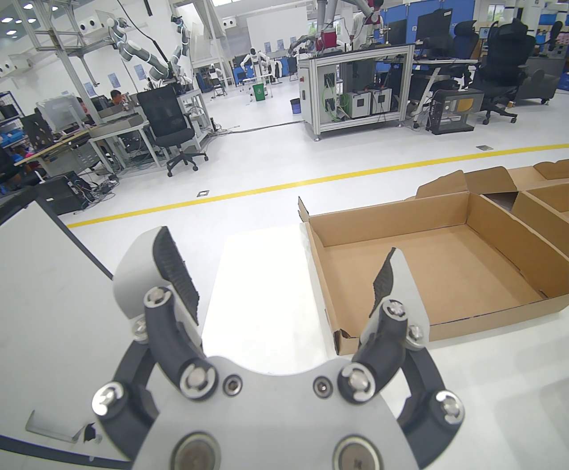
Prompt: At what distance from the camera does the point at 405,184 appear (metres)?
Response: 1.77m.

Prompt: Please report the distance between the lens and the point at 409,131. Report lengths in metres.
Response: 2.64m.

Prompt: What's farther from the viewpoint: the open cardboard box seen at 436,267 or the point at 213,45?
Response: The point at 213,45.

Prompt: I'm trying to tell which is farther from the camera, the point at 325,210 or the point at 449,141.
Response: The point at 449,141.

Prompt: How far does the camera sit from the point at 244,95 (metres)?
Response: 6.20m.

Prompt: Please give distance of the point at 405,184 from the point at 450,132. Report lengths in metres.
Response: 1.44m.

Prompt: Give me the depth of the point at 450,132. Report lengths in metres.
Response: 2.42m.

